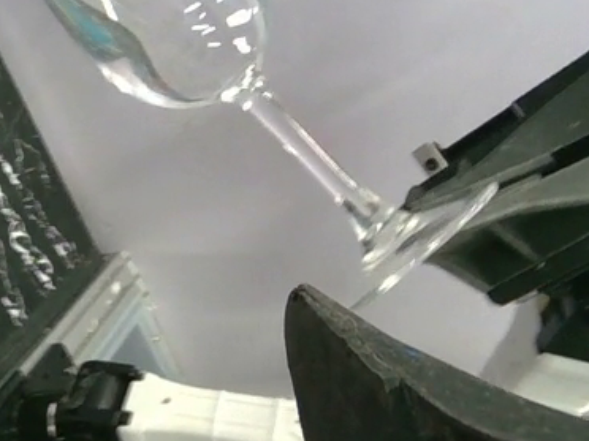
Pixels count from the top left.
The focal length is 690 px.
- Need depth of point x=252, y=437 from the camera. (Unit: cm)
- ~59 cm
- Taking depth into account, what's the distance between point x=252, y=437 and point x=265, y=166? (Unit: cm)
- ~32 cm
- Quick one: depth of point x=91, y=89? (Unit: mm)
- ~790 mm
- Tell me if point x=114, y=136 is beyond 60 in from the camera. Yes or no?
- no
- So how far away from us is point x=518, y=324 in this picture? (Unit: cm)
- ~47 cm
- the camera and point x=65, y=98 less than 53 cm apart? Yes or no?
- no
